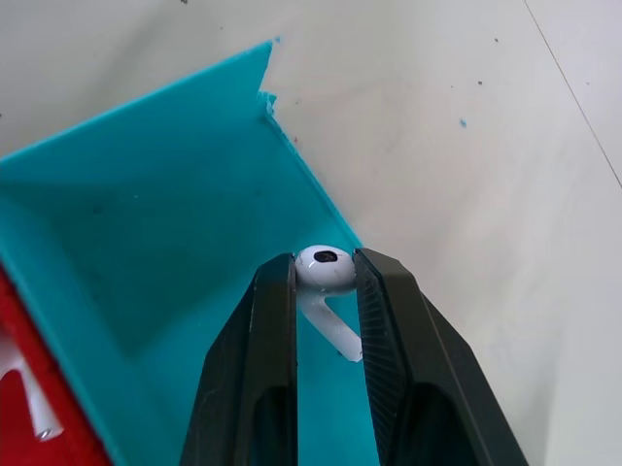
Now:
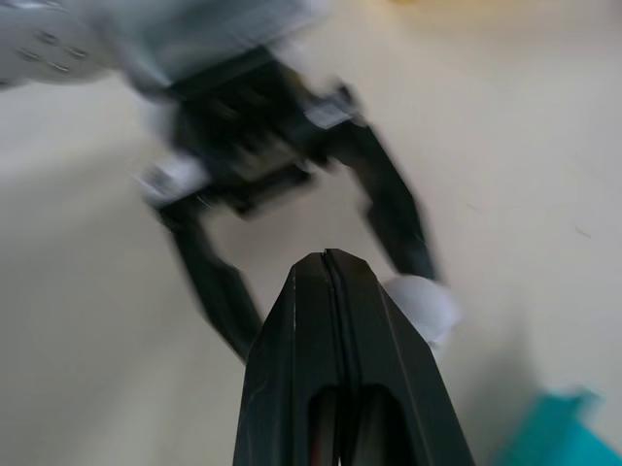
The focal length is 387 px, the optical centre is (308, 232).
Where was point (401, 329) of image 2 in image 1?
on the gripper
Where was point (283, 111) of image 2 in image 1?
moved
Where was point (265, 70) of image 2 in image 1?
moved
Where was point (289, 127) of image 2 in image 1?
moved
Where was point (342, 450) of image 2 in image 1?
on the gripper
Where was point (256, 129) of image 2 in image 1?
moved
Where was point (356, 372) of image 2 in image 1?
on the gripper
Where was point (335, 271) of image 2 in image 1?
on the gripper
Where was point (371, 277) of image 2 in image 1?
on the gripper
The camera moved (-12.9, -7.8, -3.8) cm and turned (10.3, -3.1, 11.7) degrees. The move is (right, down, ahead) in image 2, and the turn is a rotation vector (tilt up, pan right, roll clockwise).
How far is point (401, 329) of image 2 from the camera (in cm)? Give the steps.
Match in image 1: it moves with the camera, so can't triangulate
Depth ≈ 6.8 cm
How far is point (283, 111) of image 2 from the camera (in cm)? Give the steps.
Match in image 1: it moved, so can't triangulate
Depth ≈ 13.1 cm
